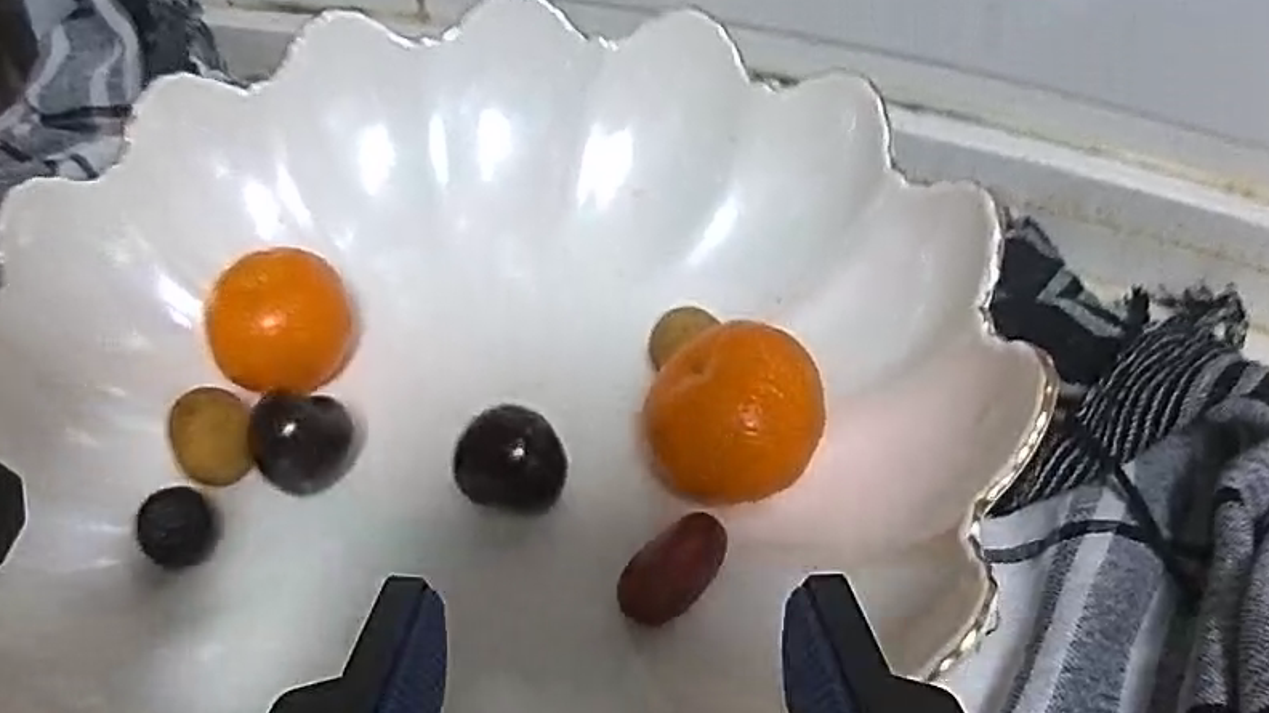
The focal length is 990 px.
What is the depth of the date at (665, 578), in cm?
23.1
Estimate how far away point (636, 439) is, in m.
0.269
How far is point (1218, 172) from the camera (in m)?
0.289
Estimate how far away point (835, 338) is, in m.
0.275
